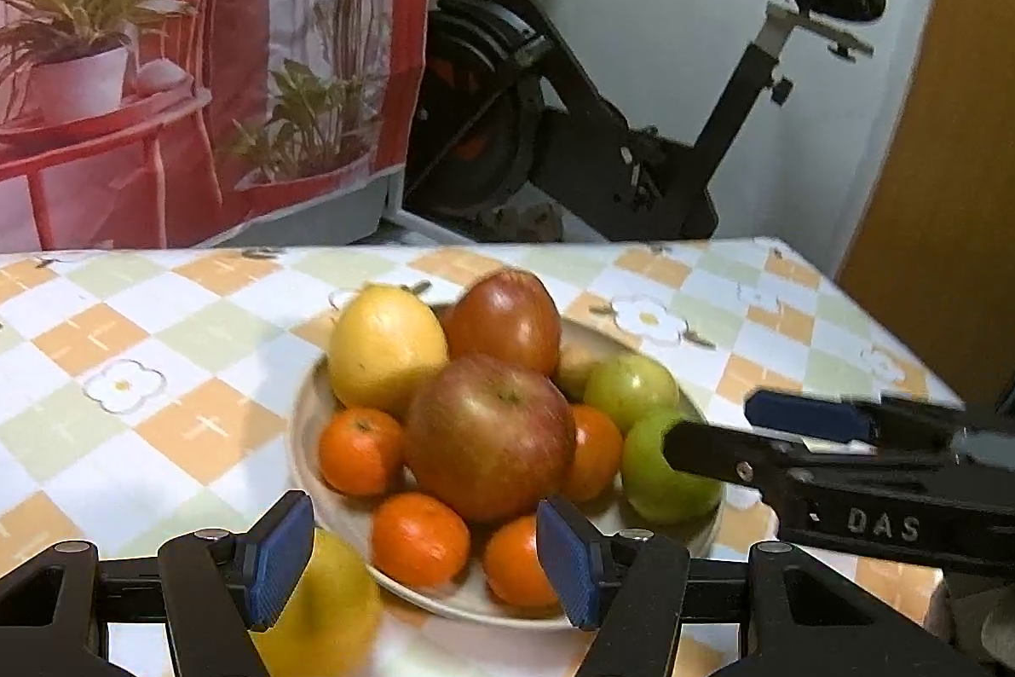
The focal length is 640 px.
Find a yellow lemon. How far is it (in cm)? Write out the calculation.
Pixel: (389, 346)
Endpoints: (340, 401), (423, 302)
Span in pixels = √((423 − 340)² + (401 − 302)²) = 129 px
True span ≈ 5.8 cm
Distance = focal length × true span / span in pixels = 640 × 5.8 / 129 = 28.8 cm
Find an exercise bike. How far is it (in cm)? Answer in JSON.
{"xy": [484, 135], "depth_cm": 129.0}
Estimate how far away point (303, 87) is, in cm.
100.2
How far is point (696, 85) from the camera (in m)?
1.218
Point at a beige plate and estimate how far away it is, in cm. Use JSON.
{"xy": [314, 408], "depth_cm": 28.5}
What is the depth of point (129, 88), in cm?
74.1
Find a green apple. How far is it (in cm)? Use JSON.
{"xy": [664, 496], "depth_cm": 24.2}
